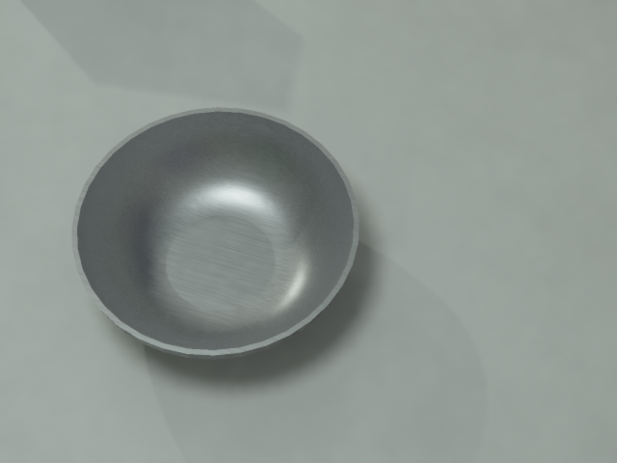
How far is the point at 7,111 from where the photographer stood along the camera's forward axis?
0.823 meters

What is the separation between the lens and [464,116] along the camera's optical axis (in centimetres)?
82.0

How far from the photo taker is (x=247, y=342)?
72.2cm

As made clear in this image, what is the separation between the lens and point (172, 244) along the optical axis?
769 mm

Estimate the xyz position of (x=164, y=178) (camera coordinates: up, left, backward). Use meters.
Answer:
(0.031, 0.086, -0.778)

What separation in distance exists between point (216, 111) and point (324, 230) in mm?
94

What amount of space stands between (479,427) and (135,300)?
0.675ft

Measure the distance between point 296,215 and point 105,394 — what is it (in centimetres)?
15.3

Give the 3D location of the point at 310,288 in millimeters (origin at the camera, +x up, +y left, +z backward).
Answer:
(-33, -1, -742)

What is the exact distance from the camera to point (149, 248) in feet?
2.516

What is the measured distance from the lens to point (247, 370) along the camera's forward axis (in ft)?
2.403

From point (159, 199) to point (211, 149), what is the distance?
0.142 feet

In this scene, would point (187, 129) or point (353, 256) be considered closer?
point (353, 256)

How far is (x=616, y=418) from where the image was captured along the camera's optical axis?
2.353ft

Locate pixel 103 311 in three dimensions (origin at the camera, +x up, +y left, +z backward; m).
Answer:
(-0.043, 0.110, -0.699)

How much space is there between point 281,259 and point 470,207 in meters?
0.120

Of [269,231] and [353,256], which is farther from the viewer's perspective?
[269,231]

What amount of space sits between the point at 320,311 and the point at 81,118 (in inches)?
8.82

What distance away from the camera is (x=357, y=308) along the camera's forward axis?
0.752 m

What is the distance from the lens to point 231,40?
2.793ft
